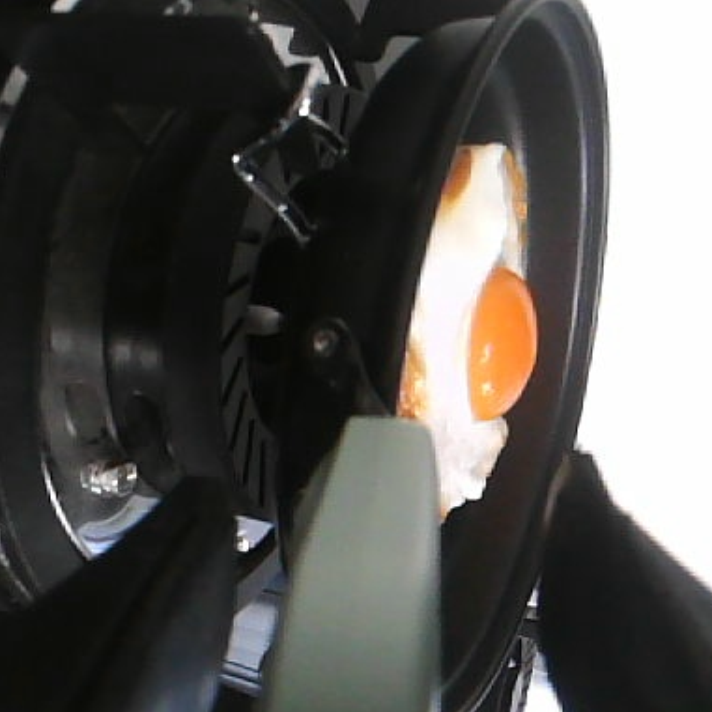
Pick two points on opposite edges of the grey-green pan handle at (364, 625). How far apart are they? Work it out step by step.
Actual size: about 1.4 cm
Edges: (275, 624), (437, 626)
Size in the image = sqrt((437 - 275)^2 + (626 - 624)^2) = 162 px
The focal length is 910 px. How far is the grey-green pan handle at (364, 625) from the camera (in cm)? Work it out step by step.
Distance = focal length * actual size / size in the image = 910 * 1.4 / 162 = 7.9 cm
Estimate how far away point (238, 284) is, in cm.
19.1
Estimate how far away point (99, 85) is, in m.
0.153
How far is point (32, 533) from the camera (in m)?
0.182
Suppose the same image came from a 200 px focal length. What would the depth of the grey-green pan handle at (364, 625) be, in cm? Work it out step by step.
Distance = focal length * actual size / size in the image = 200 * 1.4 / 162 = 1.7 cm
